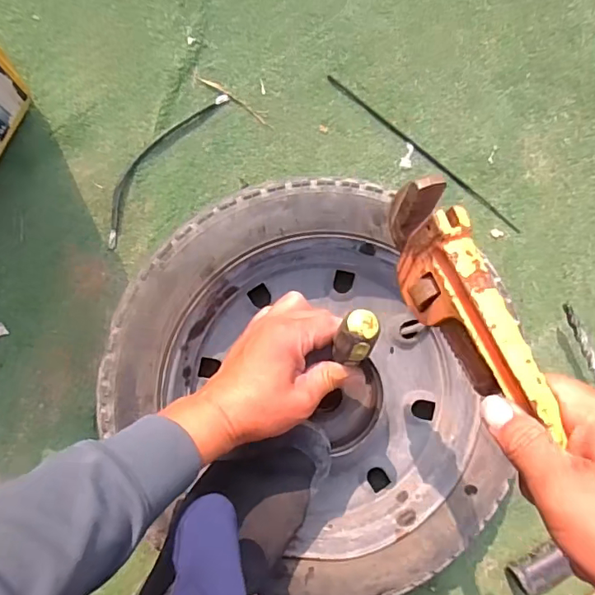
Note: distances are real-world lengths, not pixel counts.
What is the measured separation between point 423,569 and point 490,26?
2.049 feet

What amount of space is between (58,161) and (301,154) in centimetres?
26.1

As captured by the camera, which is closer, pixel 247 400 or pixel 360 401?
pixel 247 400

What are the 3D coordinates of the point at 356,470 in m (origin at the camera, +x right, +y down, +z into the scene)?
(0.065, 0.192, 0.565)

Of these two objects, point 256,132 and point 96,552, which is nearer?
point 96,552

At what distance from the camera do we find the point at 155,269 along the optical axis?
0.488m

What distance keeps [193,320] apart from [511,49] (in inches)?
19.96

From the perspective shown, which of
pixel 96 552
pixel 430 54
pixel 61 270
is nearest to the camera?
pixel 96 552

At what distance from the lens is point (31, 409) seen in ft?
1.789

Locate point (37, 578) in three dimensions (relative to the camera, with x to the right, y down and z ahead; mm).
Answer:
(-137, 148, 269)

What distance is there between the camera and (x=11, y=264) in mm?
531

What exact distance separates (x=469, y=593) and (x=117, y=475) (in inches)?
20.39

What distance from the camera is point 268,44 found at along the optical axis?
0.573m

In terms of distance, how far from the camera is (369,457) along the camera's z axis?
56.6 cm

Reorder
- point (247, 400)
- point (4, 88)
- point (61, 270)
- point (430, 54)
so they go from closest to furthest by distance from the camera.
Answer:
1. point (247, 400)
2. point (4, 88)
3. point (61, 270)
4. point (430, 54)

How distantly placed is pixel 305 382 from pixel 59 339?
0.295m

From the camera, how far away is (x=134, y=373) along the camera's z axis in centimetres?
48.3

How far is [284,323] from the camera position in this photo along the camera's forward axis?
0.411 meters

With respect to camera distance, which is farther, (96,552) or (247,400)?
(247,400)

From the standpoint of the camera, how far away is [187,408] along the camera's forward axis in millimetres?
387

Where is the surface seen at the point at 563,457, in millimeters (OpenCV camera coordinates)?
(130, 78, 249)

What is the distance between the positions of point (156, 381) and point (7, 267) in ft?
0.674

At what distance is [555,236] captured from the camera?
0.638m
